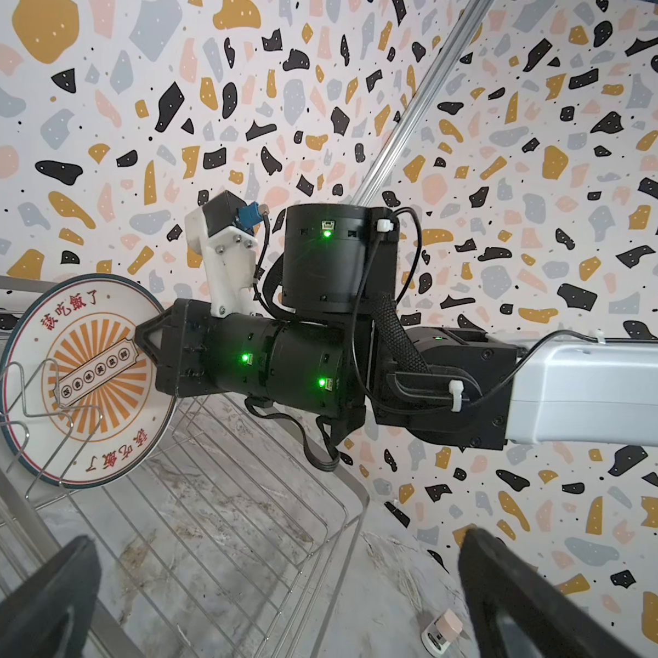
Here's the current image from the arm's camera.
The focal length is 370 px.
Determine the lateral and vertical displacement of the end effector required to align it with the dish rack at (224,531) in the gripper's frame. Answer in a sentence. To center the dish rack at (224,531) on the tool axis, the gripper moves 5.7 centimeters to the left and 26.9 centimeters down.
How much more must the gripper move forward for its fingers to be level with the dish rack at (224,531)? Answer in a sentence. The gripper's remaining advance to be level with the dish rack is 22.1 centimeters.
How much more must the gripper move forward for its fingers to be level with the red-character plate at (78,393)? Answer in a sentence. The gripper's remaining advance to be level with the red-character plate at (78,393) is 22.6 centimeters.
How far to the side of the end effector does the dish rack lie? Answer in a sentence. The left-right offset of the dish rack with respect to the end effector is 5.7 centimeters to the left.
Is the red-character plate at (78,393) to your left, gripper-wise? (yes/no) Yes.
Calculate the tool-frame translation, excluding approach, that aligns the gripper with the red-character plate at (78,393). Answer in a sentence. To line the gripper up with the red-character plate at (78,393) in its own frame, it should move 18.1 centimeters to the left and 10.0 centimeters down.
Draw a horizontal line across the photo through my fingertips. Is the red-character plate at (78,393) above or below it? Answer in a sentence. In the photo, the red-character plate at (78,393) is above the fingertips.
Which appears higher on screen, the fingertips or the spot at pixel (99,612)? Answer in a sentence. The fingertips are higher in the image.
